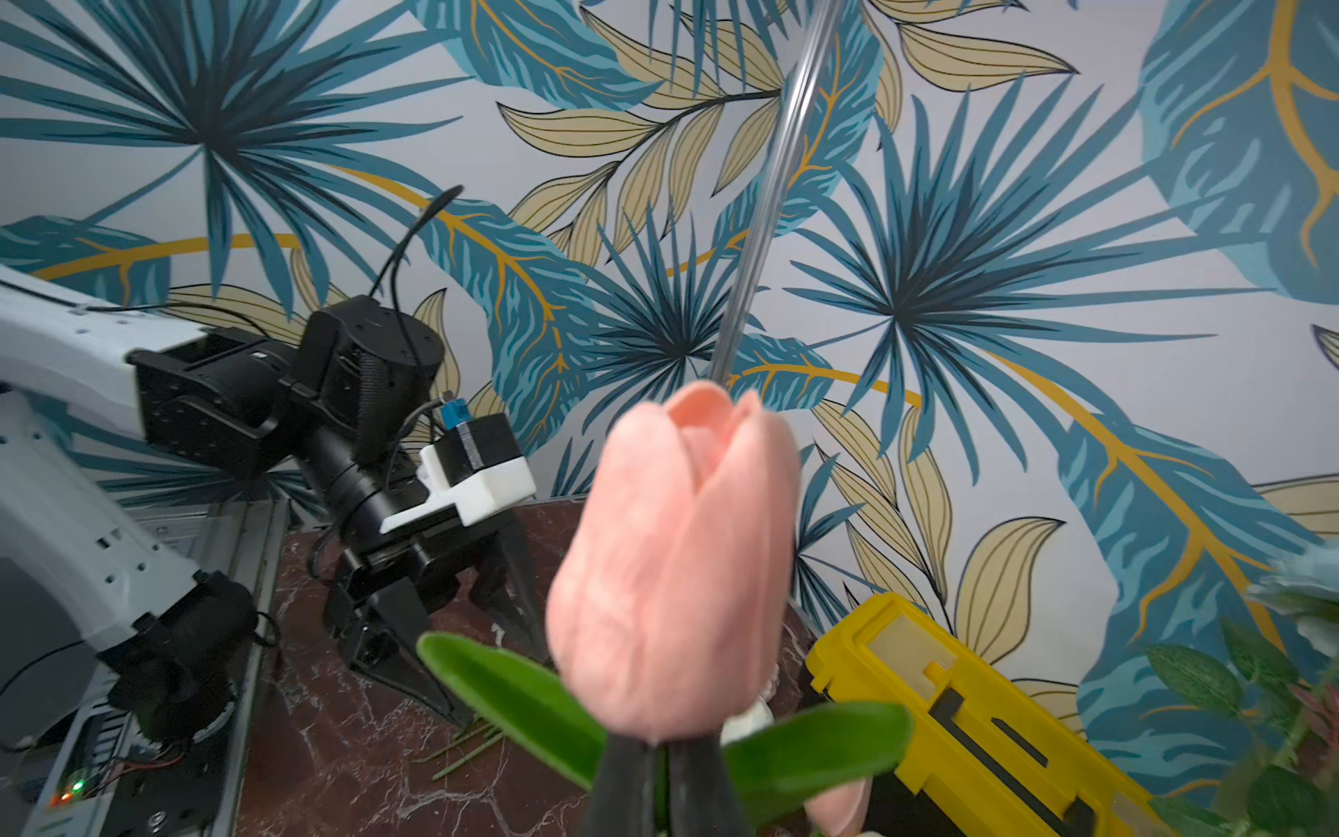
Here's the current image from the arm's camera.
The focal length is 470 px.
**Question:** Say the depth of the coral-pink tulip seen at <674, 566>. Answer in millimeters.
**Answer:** Roughly 59 mm from the viewpoint.

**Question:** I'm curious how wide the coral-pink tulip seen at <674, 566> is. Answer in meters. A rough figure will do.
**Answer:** Best guess: 0.03 m.

